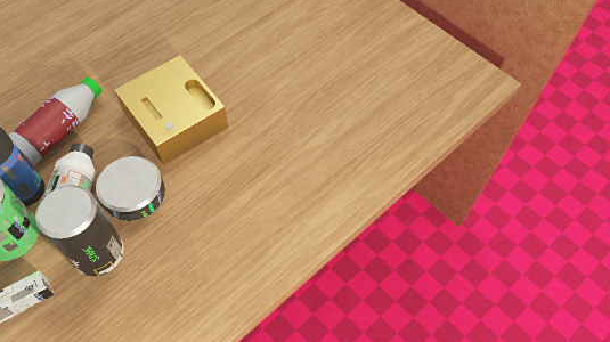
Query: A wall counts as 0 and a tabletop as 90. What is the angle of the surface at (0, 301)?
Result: 89 deg
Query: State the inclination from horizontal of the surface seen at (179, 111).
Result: 0 deg
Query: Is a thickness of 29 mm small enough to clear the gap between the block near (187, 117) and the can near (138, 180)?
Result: no
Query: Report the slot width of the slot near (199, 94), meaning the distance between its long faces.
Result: 22 mm
